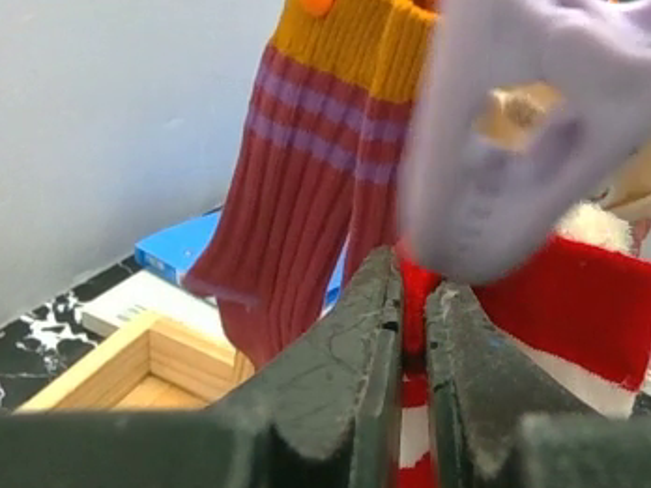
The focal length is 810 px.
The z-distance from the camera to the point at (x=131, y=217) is 75 centimetres.
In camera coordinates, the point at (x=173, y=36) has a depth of 70 centimetres.
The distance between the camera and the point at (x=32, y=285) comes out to 69 centimetres.
